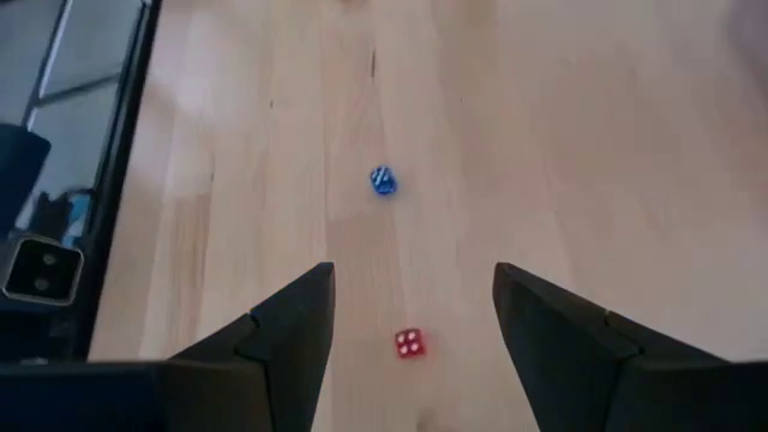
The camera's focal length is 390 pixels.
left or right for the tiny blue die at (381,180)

My answer: left.

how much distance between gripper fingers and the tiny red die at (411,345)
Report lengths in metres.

approx 0.120 m

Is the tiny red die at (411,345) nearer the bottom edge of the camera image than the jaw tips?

Yes.

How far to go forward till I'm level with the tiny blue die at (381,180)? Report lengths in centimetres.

15.0 cm or so.

